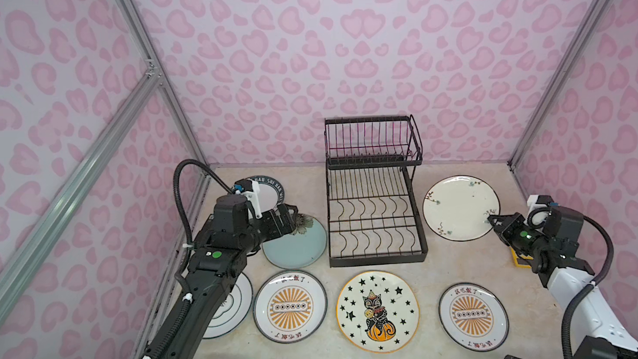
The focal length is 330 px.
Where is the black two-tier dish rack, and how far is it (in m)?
(375, 215), 1.063 m
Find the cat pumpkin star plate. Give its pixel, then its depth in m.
(377, 311), 0.873 m
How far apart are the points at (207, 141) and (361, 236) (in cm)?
66.4
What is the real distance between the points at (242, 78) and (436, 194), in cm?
68.2
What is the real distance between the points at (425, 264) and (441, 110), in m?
0.513
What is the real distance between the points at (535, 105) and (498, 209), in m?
0.463
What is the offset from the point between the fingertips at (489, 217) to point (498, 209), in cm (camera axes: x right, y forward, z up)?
2.2, -0.3, 2.1
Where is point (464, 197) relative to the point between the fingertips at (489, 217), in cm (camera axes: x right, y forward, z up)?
-3.9, 6.9, 5.1
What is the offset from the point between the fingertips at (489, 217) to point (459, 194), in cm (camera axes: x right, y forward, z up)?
-5.1, 7.7, 6.0
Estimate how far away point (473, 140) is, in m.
1.193
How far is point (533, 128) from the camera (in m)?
1.116
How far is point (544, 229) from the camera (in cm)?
68.5
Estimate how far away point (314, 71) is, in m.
0.992
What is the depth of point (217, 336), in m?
0.828
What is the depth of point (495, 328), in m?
0.845
